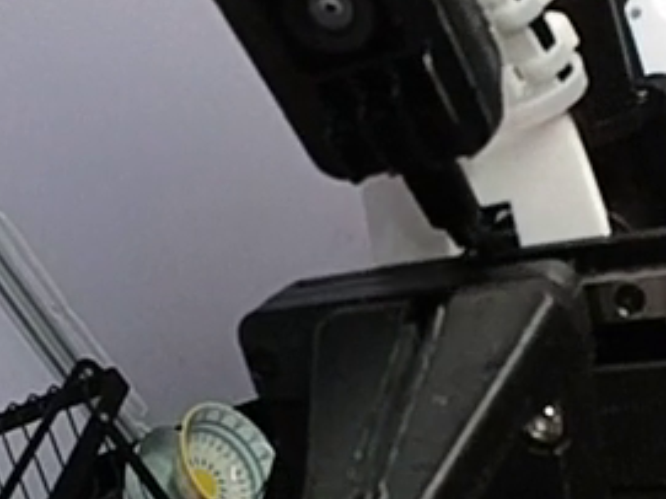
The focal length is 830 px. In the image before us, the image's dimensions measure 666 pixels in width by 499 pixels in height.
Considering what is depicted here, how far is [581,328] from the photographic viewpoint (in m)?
0.135

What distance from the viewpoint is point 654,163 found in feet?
0.794

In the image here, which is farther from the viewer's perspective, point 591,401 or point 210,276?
point 210,276

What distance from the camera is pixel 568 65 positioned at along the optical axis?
0.492 ft

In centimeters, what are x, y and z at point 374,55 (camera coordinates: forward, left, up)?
(12.9, -0.7, 3.1)

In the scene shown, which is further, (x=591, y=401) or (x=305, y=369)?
(x=305, y=369)

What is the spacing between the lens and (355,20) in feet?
0.415

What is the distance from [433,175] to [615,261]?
38 mm

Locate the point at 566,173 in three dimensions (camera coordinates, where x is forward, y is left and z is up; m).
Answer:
(0.156, -0.045, 0.015)

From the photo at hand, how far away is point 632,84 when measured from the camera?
21.7 cm

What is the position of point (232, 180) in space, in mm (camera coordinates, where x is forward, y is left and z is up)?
(827, 101, 70)

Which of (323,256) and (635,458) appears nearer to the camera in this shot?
(635,458)

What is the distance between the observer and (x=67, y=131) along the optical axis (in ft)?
2.724

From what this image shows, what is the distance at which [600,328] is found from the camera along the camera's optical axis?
151mm

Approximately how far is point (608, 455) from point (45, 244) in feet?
2.791

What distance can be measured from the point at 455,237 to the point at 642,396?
4.7cm

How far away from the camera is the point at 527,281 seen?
0.449ft

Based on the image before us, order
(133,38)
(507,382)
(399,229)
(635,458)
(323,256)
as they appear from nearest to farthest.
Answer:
(507,382) → (635,458) → (399,229) → (133,38) → (323,256)

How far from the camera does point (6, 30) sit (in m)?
0.782

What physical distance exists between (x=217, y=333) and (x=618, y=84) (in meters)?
0.756

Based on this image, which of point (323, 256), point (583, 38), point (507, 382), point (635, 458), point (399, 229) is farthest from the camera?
point (323, 256)

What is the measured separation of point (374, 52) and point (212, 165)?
70.8 centimetres
